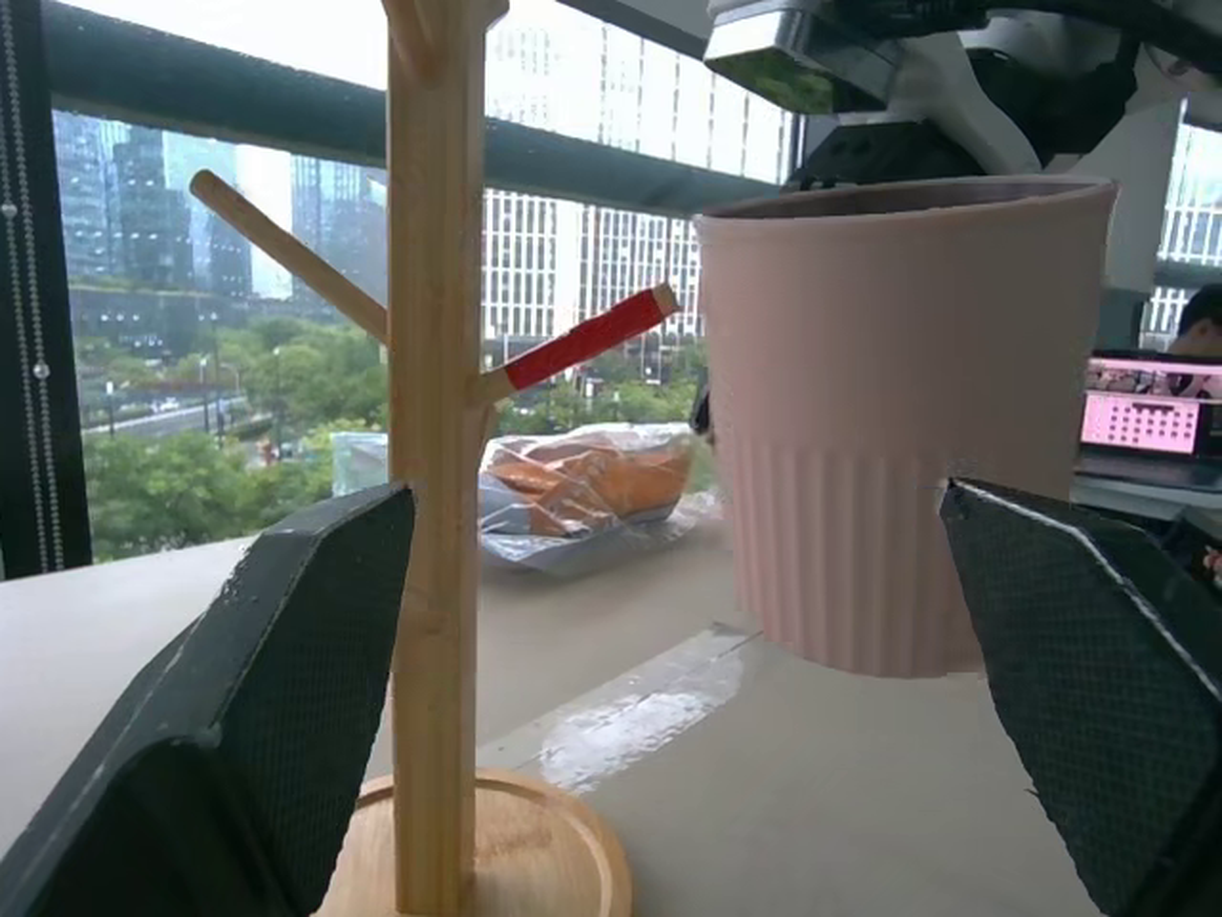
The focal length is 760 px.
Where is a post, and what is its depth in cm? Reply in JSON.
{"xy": [434, 119], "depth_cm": 17.1}
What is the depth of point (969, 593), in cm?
9.7
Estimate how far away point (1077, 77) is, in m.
0.26
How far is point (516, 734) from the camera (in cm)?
37.1
